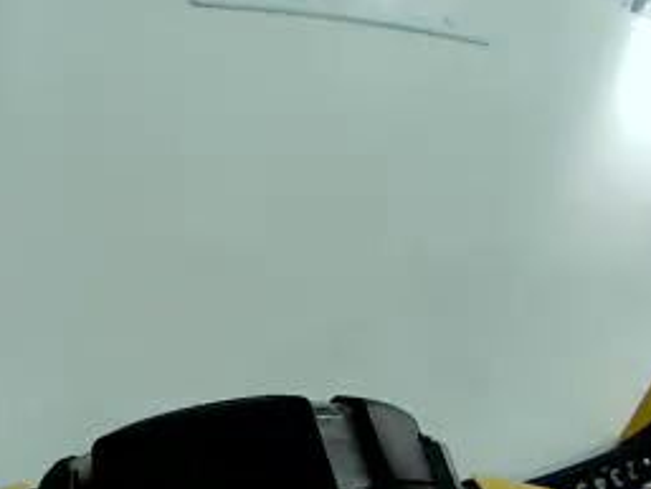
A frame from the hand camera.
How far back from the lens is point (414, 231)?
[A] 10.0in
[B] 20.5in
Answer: [A] 10.0in
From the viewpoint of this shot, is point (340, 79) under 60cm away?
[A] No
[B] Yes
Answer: [B] Yes
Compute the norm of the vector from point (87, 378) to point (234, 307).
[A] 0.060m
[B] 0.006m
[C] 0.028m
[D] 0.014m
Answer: [A] 0.060m
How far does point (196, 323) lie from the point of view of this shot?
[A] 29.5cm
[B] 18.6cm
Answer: [B] 18.6cm
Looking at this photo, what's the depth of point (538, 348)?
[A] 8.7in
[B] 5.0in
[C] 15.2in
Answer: [A] 8.7in
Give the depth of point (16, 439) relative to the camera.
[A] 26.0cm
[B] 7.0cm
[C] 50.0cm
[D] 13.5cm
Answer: [D] 13.5cm
